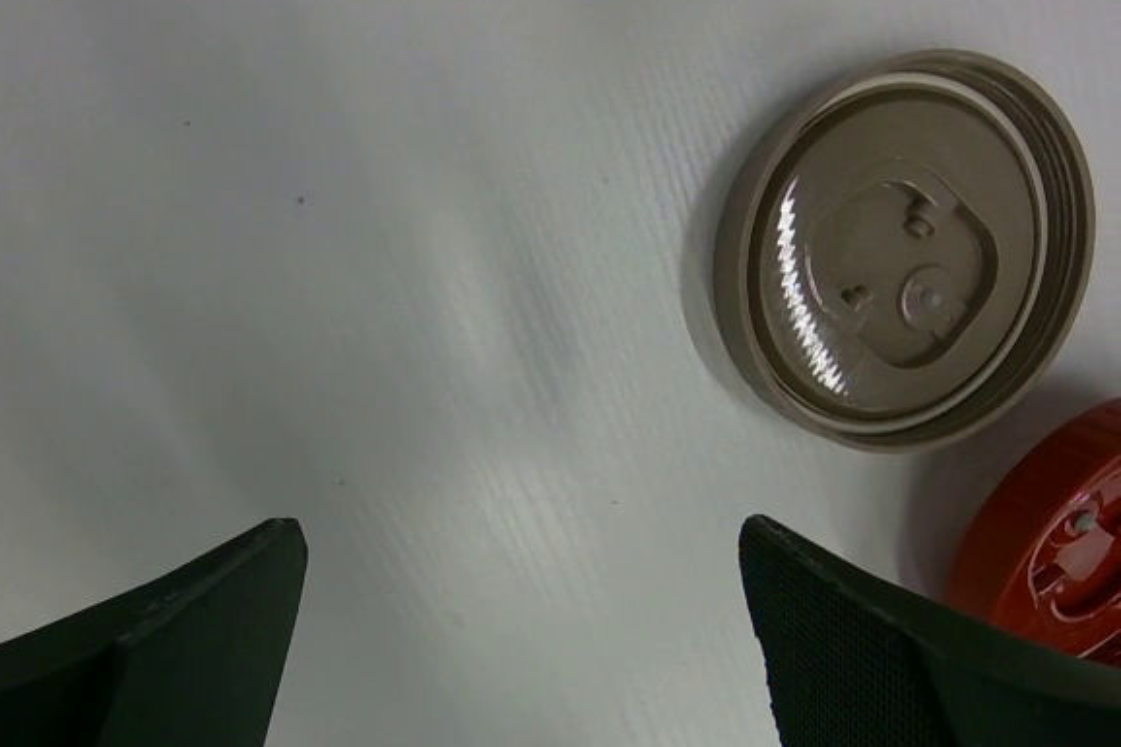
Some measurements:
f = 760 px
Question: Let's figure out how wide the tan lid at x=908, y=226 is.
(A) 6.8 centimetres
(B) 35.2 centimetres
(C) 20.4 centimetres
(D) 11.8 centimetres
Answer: (D)

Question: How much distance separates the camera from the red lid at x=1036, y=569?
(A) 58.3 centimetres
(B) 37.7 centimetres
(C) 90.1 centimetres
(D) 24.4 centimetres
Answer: (D)

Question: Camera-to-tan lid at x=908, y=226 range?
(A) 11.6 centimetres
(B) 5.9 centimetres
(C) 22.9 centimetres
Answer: (C)

